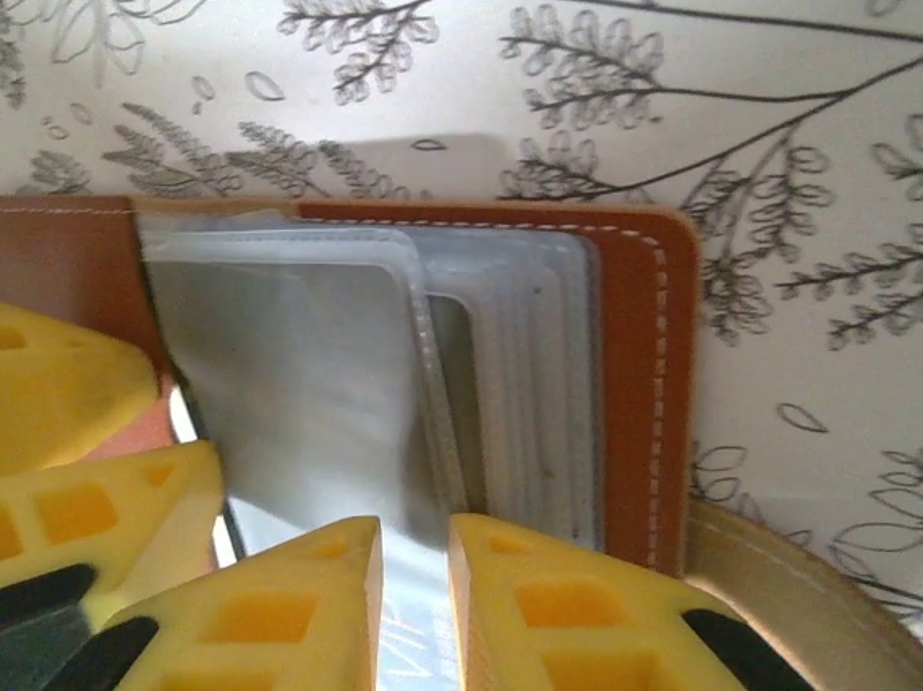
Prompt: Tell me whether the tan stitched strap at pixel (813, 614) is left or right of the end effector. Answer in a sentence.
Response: With the gripper as reference, the tan stitched strap at pixel (813, 614) sits to the right.

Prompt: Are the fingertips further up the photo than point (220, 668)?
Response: Yes.

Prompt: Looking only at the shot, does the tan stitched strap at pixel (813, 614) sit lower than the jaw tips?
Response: Yes.

